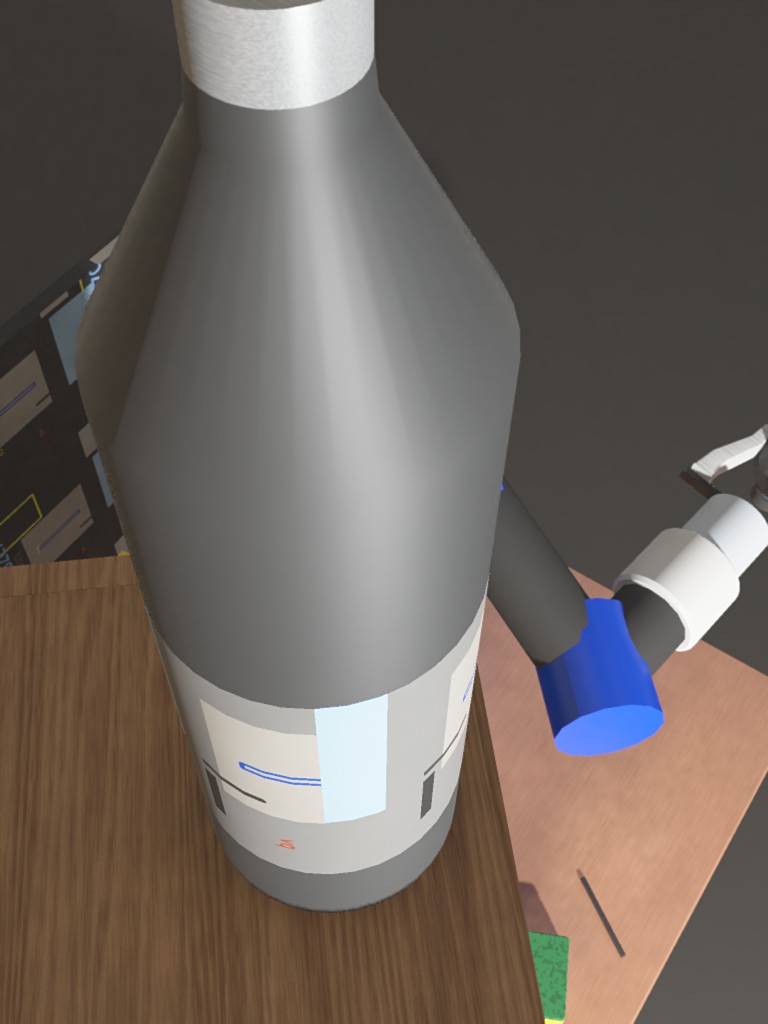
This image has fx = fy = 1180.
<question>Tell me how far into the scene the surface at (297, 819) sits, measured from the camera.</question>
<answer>about 33.0 centimetres</answer>
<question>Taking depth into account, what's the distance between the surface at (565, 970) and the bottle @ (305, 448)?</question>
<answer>about 85.6 centimetres</answer>
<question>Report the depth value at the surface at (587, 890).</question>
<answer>about 101.6 centimetres</answer>
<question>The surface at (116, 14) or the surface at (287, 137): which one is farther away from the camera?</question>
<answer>the surface at (116, 14)</answer>
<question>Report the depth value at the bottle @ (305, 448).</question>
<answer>about 20.4 centimetres</answer>
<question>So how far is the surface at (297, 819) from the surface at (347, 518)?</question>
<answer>about 14.6 centimetres</answer>
